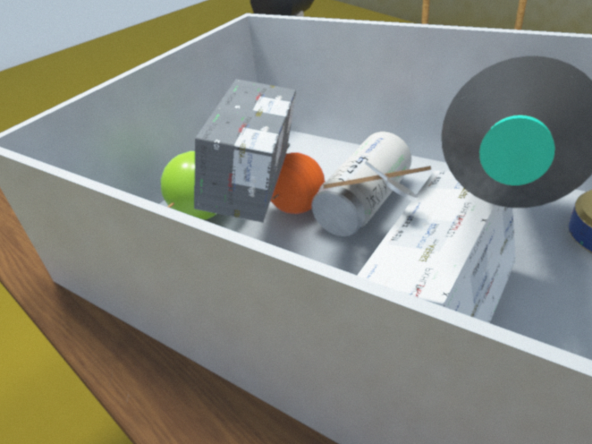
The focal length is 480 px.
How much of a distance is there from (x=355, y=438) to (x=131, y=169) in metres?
0.390

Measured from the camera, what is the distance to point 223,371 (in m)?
0.392

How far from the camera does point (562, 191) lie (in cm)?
27.3

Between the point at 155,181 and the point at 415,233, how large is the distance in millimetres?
354

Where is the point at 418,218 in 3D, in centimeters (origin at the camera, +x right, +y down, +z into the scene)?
(9.8, -0.3, 38.7)

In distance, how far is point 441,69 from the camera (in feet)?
1.819

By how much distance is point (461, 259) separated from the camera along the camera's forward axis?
13.09 inches

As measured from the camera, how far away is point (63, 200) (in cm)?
37.3

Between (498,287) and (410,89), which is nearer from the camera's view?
(498,287)

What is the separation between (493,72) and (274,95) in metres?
0.251

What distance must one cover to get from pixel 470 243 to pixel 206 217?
307 millimetres

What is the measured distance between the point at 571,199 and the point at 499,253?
0.653 feet

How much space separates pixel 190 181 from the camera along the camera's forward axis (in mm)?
518

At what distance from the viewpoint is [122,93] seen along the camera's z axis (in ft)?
1.696

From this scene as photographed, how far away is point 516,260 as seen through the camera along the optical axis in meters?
0.472

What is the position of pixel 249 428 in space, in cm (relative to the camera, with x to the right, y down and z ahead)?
(-3.6, 15.7, 36.2)

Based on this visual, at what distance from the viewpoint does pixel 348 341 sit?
26.5cm

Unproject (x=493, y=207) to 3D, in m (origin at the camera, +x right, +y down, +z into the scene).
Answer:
(0.152, -0.011, 0.373)

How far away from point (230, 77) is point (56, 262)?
0.342 meters
